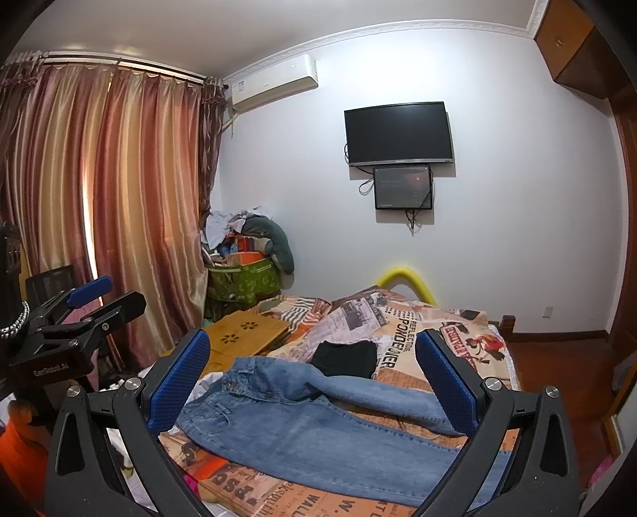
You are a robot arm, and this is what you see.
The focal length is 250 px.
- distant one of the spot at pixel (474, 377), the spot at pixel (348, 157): The spot at pixel (348, 157)
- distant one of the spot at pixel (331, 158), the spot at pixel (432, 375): The spot at pixel (331, 158)
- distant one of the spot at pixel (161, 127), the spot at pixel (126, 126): The spot at pixel (161, 127)
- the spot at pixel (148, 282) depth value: 1.51 m
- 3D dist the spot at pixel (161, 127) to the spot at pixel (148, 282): 1.30 m
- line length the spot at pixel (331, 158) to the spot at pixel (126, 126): 1.67 m
